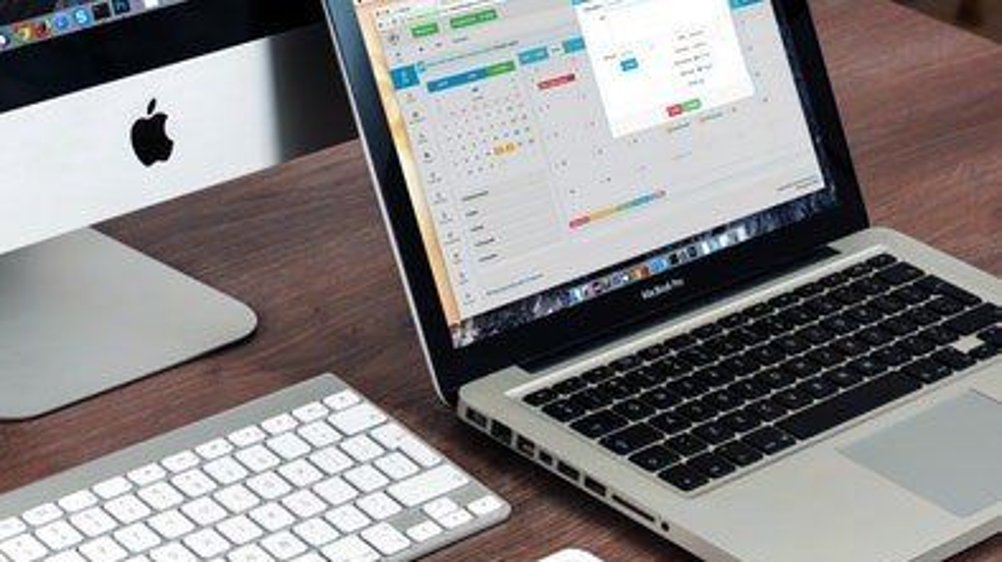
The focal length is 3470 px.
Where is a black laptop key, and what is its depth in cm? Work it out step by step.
Position in the image: (850, 405)
Edges: (784, 431), (916, 380)
Apparent size = √((916 − 784)² + (431 − 380)²) = 142 px
Actual size ≈ 8.7 cm
Depth = focal length × actual size ÷ apparent size = 3470 × 8.7 ÷ 142 = 212.6 cm
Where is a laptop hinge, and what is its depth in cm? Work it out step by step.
Position in the image: (670, 316)
Edges: (525, 370), (837, 250)
Apparent size = √((837 − 525)² + (370 − 250)²) = 334 px
Actual size ≈ 21.1 cm
Depth = focal length × actual size ÷ apparent size = 3470 × 21.1 ÷ 334 = 219.2 cm
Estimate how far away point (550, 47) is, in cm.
221.5
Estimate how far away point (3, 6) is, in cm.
211.9
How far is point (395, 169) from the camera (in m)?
2.151
